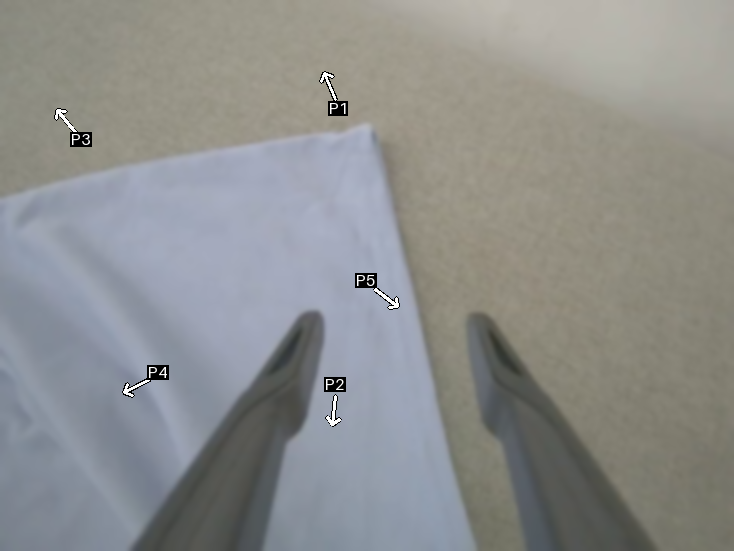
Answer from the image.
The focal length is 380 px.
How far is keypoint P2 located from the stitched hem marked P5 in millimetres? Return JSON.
{"answer_mm": 69}
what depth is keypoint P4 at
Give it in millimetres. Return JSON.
{"answer_mm": 204}
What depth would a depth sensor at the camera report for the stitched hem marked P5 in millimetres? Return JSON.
{"answer_mm": 207}
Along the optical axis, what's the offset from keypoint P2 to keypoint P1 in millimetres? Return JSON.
{"answer_mm": 75}
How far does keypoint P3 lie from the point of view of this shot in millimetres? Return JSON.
{"answer_mm": 262}
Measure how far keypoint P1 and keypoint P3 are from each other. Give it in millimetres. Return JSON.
{"answer_mm": 183}
